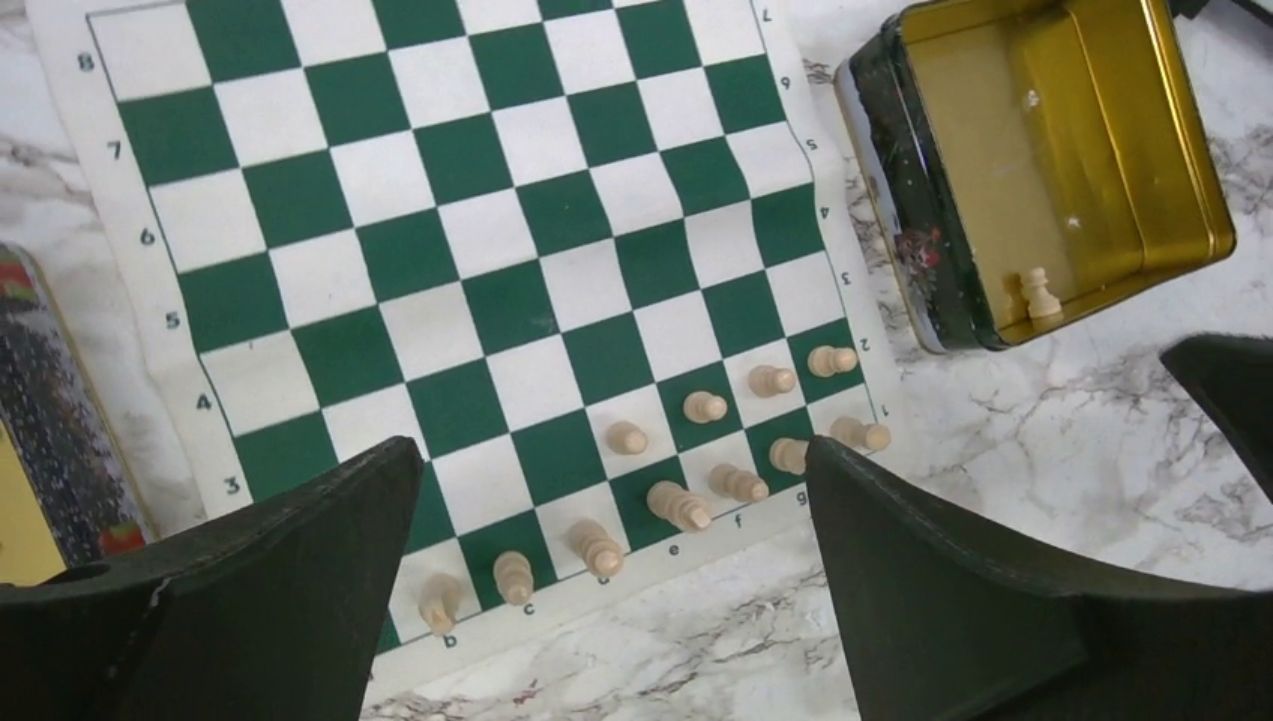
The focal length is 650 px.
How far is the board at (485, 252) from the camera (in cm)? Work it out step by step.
Actual span ≈ 33.2 cm
Endpoints: (149, 369), (824, 135)
Apparent span = √((824 - 149)² + (369 - 135)²) = 714 px
Depth = focal length · actual span / apparent span = 650 · 33.2 / 714 = 30.2 cm
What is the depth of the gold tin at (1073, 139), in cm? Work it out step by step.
Actual span ≈ 18.2 cm
Endpoints: (876, 204), (1194, 100)
Apparent span = √((1194 - 876)² + (204 - 100)²) = 335 px
Depth = focal length · actual span / apparent span = 650 · 18.2 / 335 = 35.3 cm
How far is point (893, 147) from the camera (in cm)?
32.7
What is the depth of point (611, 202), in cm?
31.5
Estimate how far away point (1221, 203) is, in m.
0.347
